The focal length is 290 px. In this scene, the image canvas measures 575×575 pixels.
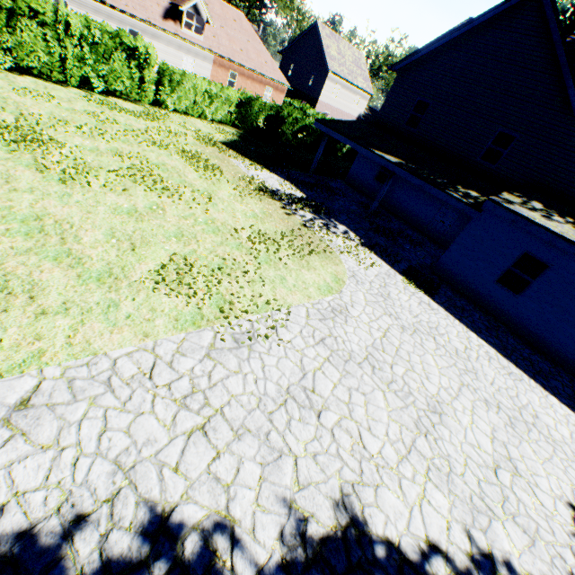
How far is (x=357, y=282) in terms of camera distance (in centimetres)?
912

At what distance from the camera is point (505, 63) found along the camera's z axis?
45.4 ft

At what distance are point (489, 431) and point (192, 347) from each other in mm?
6330

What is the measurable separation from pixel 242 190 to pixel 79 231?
6.61 meters

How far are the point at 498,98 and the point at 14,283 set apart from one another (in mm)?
19921

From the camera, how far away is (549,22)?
40.4 ft

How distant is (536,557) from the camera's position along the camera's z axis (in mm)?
4328

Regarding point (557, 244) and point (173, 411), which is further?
point (557, 244)

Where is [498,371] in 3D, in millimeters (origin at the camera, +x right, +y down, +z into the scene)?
(5943, 2369, 8109)

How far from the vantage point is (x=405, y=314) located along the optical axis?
872cm

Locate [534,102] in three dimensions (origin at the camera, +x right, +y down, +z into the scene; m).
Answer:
(11.40, -8.53, 13.29)

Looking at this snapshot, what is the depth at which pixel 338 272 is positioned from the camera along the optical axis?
362 inches

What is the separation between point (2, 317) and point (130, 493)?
316cm

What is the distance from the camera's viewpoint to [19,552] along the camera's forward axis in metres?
2.58

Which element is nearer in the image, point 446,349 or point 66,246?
point 66,246

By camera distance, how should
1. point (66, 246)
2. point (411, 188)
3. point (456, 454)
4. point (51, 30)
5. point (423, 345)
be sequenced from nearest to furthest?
point (456, 454) < point (66, 246) < point (423, 345) < point (51, 30) < point (411, 188)

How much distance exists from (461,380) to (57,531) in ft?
25.8

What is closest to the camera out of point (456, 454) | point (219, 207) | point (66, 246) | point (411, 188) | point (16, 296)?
point (16, 296)

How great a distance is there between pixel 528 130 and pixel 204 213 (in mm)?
15557

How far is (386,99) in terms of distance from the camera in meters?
18.2

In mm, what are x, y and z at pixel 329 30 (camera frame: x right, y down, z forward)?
(5713, -35074, 39312)

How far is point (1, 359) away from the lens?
12.2 ft

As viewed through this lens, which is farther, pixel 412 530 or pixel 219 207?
pixel 219 207
